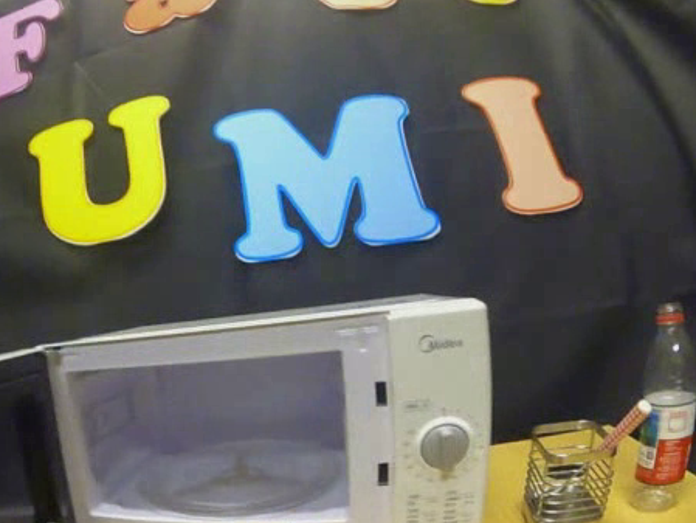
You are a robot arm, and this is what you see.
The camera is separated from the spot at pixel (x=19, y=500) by 29 cm.
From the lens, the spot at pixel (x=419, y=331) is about 35 cm away.
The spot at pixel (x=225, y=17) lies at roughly 92 cm from the camera.
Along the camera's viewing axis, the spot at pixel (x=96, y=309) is 81 cm out.
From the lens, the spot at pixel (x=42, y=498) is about 32 cm away.
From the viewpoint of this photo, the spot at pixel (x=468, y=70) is 88 cm away.
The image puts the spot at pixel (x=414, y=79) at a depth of 88 cm.
